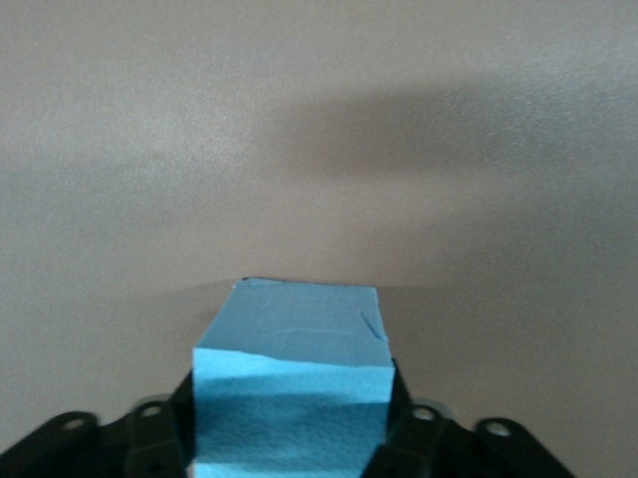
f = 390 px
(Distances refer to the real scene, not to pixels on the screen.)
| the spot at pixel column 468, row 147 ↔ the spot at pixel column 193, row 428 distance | 13.9 cm |
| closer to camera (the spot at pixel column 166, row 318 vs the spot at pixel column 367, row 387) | the spot at pixel column 367, row 387 |
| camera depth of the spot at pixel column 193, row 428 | 12.5 cm |
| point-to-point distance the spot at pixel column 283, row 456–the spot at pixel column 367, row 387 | 3.5 cm |
